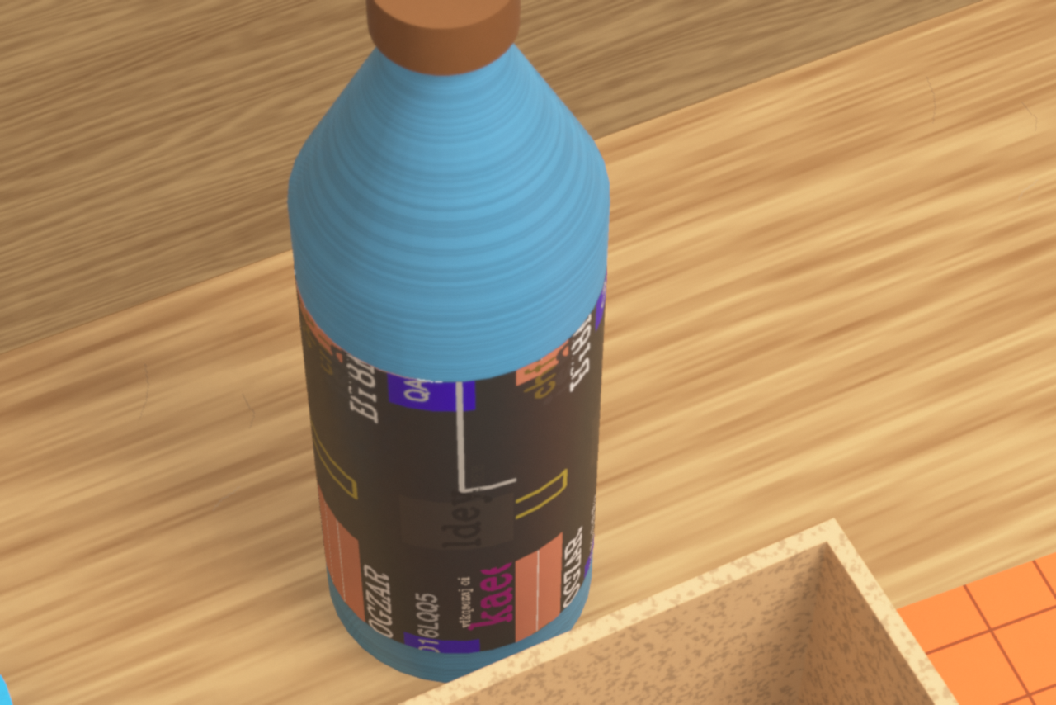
Operator: depth from camera for the bottle seen at (452, 340)
[centimetres] Tell me briefly.
Robot: 53.3 cm.
Operator: Distance from the bottle seen at (452, 340) to point (374, 34) (centimetres)? Answer in a sentence.
Robot: It comes to 6.9 cm.
Operator: Between point (291, 233) and point (1001, 380), what's the distance (centimetres)? Tell me briefly.
Robot: roughly 24.2 cm
Operator: What's the z-distance of point (291, 233) from the camera (centimetres)? Tell me briefly.
Robot: 54.5 cm.
Operator: From the camera, how far is point (700, 253) (centimetres)? Tell me briefly.
Robot: Roughly 73.1 cm.
